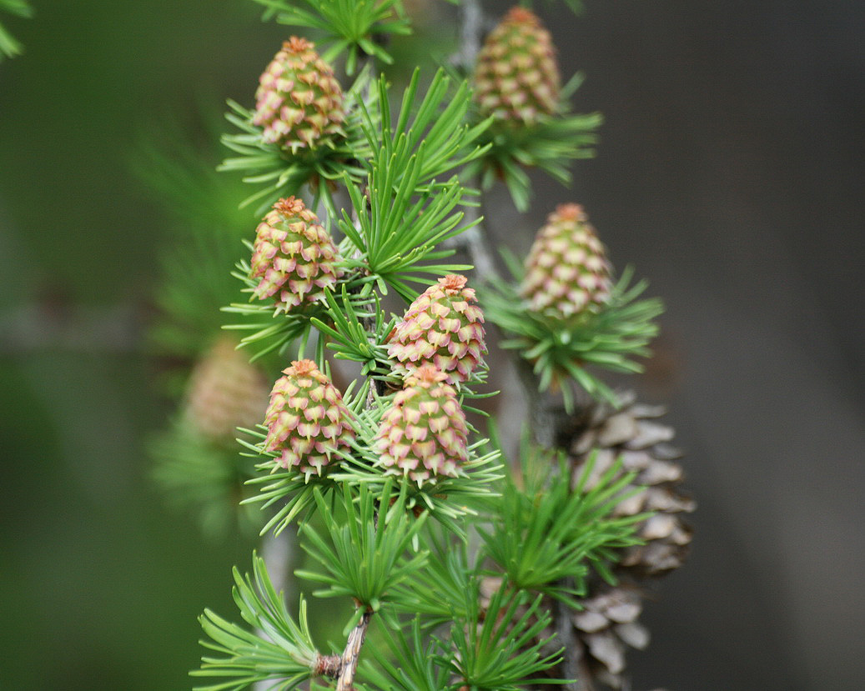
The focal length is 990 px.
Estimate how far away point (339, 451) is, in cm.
19.5
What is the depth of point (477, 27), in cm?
30.3
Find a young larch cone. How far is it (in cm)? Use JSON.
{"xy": [306, 419], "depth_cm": 19.2}
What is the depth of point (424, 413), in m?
0.19
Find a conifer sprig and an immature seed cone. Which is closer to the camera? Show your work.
Conifer sprig: pixel (578, 336), depth ≈ 26.3 cm
Immature seed cone: pixel (424, 429), depth ≈ 18.7 cm
Depths: 18.7 < 26.3
Answer: immature seed cone
